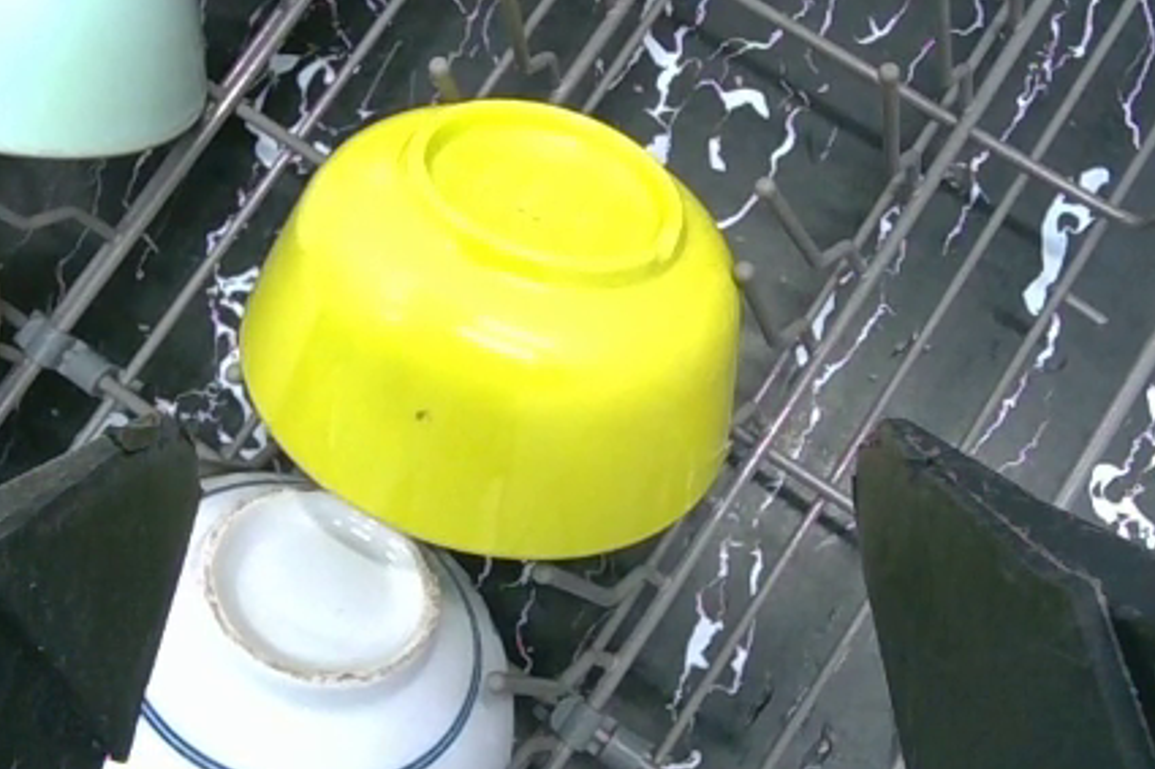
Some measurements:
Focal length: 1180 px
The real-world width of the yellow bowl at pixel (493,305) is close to 10.0 centimetres.
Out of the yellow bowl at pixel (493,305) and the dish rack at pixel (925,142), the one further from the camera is the dish rack.
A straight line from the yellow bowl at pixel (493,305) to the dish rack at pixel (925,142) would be 18.7 centimetres long.
